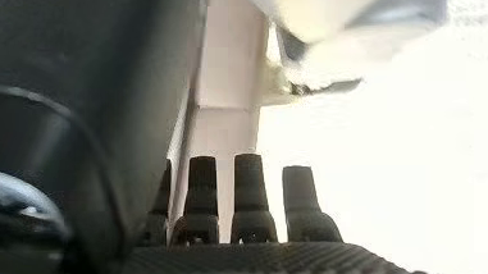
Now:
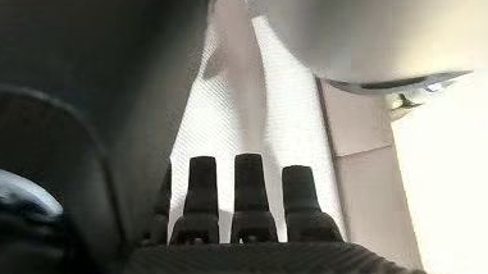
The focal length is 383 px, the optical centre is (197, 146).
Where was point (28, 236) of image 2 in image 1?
on the gripper
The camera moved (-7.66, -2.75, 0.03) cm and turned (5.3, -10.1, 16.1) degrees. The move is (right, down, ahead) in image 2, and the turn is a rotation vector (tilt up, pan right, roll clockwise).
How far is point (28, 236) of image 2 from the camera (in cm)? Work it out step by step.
Same point in image 1: it moves with the camera, so can't triangulate
Depth by eye ~ 5.4 cm
